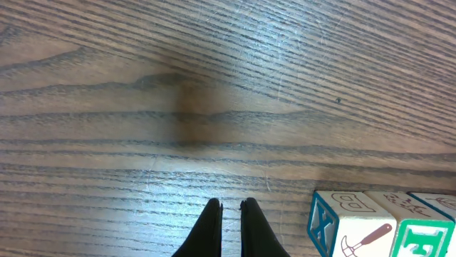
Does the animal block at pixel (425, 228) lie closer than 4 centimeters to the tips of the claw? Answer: no
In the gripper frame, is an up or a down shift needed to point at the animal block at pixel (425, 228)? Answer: down
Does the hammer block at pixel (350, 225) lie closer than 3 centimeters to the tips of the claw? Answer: no
